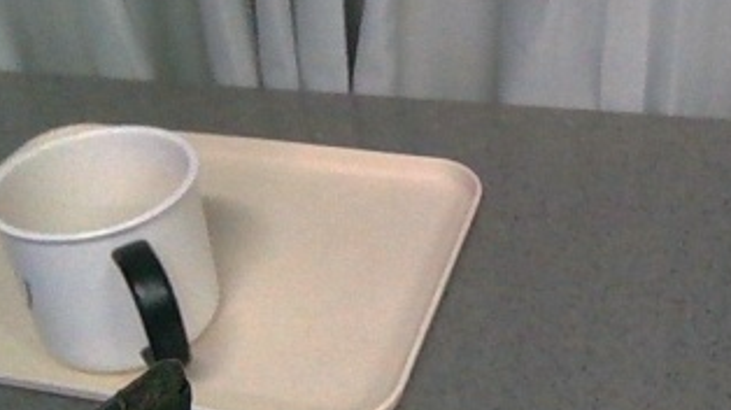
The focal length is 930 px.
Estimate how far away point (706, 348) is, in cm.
45.9
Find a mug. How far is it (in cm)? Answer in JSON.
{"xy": [96, 208], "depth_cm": 46.5}
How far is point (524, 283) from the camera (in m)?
0.505
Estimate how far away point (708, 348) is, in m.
0.459
